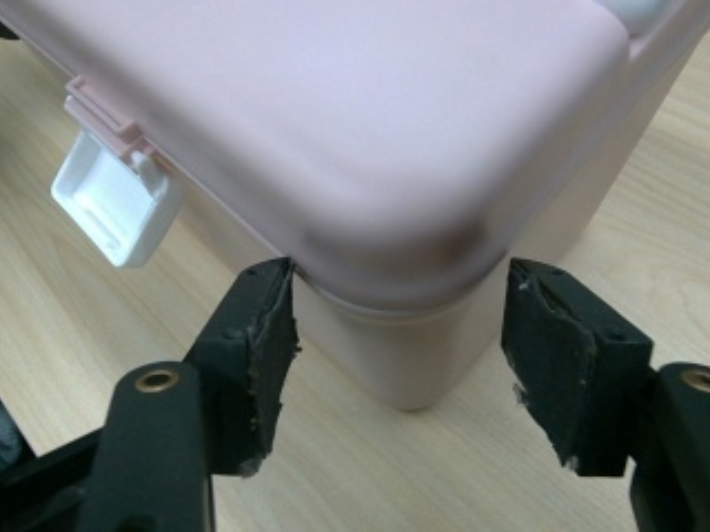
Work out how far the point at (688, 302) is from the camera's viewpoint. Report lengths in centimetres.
21.9 centimetres
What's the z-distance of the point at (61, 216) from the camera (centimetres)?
28.9 centimetres
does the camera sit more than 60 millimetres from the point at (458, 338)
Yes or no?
yes
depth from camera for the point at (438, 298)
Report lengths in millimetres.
88 millimetres
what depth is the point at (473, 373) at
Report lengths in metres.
0.215 metres
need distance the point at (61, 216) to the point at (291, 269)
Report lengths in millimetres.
257 millimetres
